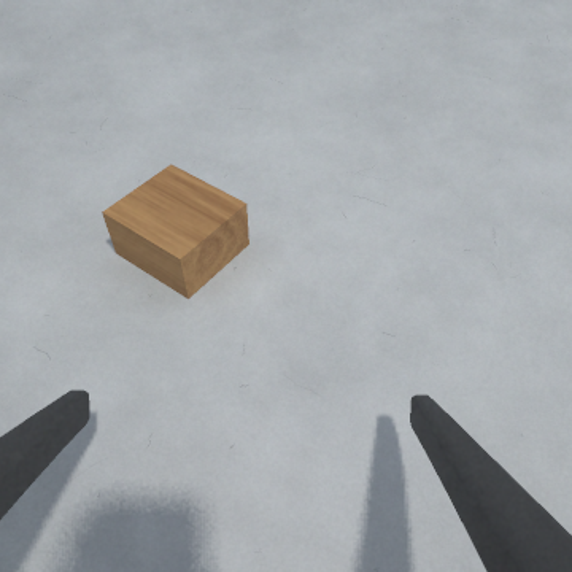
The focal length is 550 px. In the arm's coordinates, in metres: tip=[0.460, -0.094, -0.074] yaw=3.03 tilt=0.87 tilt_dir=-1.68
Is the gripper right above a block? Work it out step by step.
Block: pixel (178, 229)
Going straight down, the gripper lands at: (254, 443)
Error right in the image: about -0.030 m
Error up in the image: about 0.071 m
Image right, in the arm's axes = (cos(yaw), sin(yaw)) = (cos(3.03), sin(3.03)) = (-0.994, 0.111)
Image up, in the arm's axes = (-sin(yaw), cos(yaw)) = (-0.111, -0.994)
Move = error right * image right + error up * image up = -0.030 * (-0.994, 0.111) + 0.071 * (-0.111, -0.994) = (0.022, -0.074) m
Target = tip + move = (0.460, -0.094) + (0.022, -0.074) = (0.482, -0.168) m
Length of the move = sqrt(0.022^2 + (-0.074)^2) = 0.077 m
Lined up (within 0.02 m)? 0.077 >= 0.02, so no
